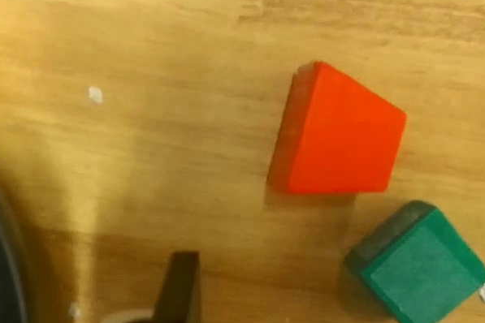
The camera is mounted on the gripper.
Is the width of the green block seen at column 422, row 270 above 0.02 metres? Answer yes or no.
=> Yes
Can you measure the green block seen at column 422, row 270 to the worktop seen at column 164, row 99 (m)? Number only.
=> 0.106
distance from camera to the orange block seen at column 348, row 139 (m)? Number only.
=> 0.175
